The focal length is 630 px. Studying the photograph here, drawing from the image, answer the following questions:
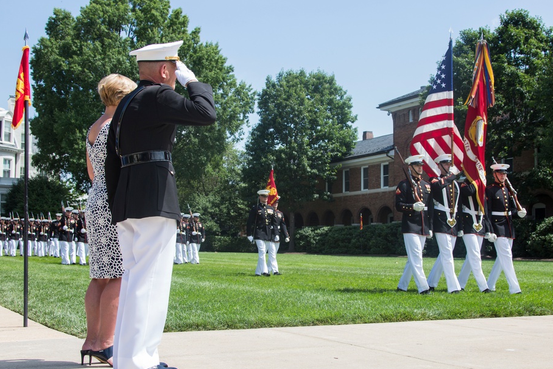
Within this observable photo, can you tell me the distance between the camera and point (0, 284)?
12.7 metres

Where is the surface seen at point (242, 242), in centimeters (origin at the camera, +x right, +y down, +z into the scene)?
(-266, 453, 4975)

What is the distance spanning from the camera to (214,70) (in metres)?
41.8

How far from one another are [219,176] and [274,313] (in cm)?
5399

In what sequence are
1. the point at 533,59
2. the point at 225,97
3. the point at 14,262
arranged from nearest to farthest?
the point at 14,262, the point at 533,59, the point at 225,97

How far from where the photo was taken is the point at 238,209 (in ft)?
179

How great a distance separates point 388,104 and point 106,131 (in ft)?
149

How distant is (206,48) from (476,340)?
38496mm

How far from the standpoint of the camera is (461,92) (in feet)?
121

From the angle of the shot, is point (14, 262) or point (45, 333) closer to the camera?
point (45, 333)

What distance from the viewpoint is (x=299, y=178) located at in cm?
5271

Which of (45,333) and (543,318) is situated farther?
(543,318)

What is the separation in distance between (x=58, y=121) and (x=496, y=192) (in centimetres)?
3248

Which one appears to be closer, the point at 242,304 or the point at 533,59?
the point at 242,304

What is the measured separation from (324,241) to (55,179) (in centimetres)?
2254

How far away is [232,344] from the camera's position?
539 cm

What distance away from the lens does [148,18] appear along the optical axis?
4135cm

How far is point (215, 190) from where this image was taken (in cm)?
5889

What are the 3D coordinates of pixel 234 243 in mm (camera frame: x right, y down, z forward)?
(-3370, 4731, 50351)

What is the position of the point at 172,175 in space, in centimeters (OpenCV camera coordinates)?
(-69, -6, 420)

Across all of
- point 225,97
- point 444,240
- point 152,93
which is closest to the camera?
point 152,93

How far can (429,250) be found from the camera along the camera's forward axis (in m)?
35.3

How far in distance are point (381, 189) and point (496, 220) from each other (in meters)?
40.0
